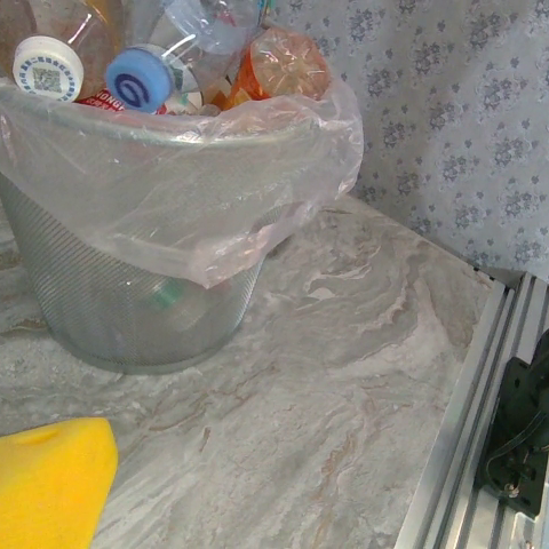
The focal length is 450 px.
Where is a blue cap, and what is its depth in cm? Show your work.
Position in the image: (138, 80)
Edge pixels: (120, 100), (160, 59)
Size in pixels = √((160 − 120)² + (100 − 59)²) = 57 px
Actual size ≈ 3.3 cm
Depth = focal length × actual size ÷ size in pixels = 450 × 3.3 ÷ 57 = 26.1 cm
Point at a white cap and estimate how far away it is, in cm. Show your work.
Position in the image: (47, 68)
Edge pixels: (42, 95), (55, 39)
Size in pixels = √((55 − 42)² + (95 − 39)²) = 57 px
Actual size ≈ 2.8 cm
Depth = focal length × actual size ÷ size in pixels = 450 × 2.8 ÷ 57 = 22.1 cm
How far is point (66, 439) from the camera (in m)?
0.079
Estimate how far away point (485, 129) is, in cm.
68.0
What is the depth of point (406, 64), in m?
0.683
